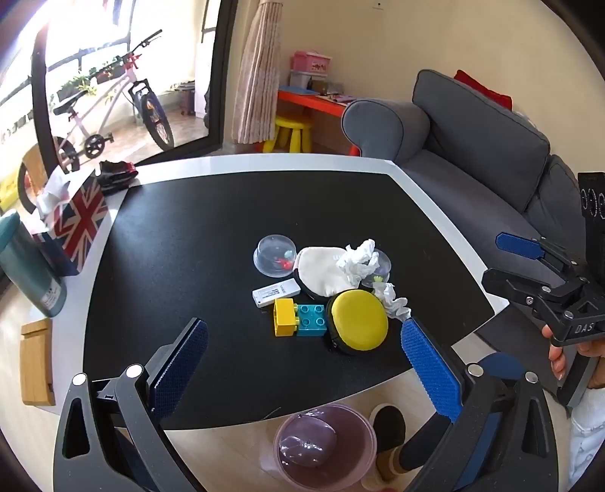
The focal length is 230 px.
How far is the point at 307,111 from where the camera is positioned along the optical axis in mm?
1511

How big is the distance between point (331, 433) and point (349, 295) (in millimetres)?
503

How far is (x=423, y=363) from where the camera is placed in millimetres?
81

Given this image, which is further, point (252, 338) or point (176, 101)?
point (176, 101)

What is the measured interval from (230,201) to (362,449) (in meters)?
0.580

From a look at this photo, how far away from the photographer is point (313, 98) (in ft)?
3.508

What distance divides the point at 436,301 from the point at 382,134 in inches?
22.01

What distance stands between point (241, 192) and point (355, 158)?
14.27 inches

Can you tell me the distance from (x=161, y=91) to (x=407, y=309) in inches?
72.42

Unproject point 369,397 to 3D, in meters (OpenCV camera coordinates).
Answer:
(0.196, 0.426, 0.597)

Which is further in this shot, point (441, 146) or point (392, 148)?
point (441, 146)

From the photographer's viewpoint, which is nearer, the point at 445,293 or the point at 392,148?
the point at 445,293

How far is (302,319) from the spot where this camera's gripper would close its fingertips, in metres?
0.116

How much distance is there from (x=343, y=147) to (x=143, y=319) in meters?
1.614

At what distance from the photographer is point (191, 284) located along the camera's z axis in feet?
0.877

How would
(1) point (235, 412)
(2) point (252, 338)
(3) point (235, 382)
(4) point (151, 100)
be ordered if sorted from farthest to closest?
(4) point (151, 100) > (2) point (252, 338) > (3) point (235, 382) > (1) point (235, 412)

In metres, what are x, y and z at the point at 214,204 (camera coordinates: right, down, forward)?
(-0.157, -0.091, 0.375)

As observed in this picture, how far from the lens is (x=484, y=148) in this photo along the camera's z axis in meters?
0.754

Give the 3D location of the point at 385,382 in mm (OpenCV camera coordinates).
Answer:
(93, 143, 228)

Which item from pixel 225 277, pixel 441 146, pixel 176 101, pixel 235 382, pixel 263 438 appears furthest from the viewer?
pixel 176 101

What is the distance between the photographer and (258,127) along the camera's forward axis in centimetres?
123.5

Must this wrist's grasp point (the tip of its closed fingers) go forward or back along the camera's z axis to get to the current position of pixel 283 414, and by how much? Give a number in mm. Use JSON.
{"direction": "forward", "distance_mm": 59}

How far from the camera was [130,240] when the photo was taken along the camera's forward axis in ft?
0.957

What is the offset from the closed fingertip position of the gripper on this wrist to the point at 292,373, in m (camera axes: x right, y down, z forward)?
(-0.013, 0.086, 0.090)

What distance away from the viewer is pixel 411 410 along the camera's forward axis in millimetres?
569

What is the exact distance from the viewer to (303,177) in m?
0.480

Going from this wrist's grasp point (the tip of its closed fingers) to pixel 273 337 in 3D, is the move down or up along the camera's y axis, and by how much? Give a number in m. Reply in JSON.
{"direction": "down", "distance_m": 0.053}
